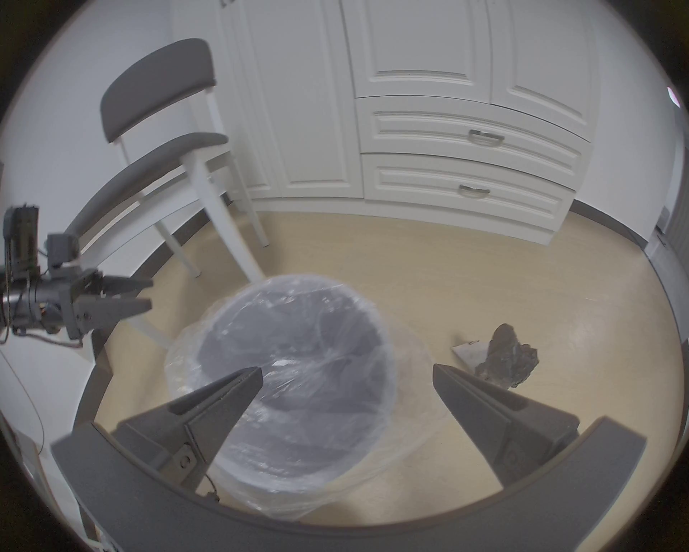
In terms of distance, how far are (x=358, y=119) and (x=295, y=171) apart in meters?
0.34

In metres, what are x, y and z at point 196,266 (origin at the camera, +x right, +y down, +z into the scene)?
(-0.671, -0.048, 0.703)

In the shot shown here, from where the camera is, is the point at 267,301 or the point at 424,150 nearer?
the point at 267,301

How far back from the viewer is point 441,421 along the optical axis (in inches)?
10.79

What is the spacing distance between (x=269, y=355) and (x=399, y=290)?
37.0 cm

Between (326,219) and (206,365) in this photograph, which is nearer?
(206,365)

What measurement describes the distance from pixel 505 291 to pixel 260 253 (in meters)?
0.85

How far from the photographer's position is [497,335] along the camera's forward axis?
233 mm

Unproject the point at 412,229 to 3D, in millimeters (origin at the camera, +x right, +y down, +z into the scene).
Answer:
(258, -179, 672)

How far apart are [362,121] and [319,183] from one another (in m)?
0.30

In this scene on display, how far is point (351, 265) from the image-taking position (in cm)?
58.4

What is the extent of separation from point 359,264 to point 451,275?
0.28 meters

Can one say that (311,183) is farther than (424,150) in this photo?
Yes

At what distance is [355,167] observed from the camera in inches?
24.26

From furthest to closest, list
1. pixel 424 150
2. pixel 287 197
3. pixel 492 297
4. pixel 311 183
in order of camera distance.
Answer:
pixel 287 197 > pixel 311 183 > pixel 424 150 > pixel 492 297

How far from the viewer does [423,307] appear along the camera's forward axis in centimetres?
44.9

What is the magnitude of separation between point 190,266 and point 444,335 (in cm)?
89.7

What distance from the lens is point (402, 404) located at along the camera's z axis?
1.015 ft

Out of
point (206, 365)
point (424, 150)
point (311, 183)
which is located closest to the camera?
point (206, 365)

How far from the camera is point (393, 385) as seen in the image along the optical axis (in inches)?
5.50

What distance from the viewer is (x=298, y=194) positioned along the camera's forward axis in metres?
0.79

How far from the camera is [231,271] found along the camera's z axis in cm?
64.3

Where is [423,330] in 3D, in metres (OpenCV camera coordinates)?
(0.186, 0.125, 0.409)
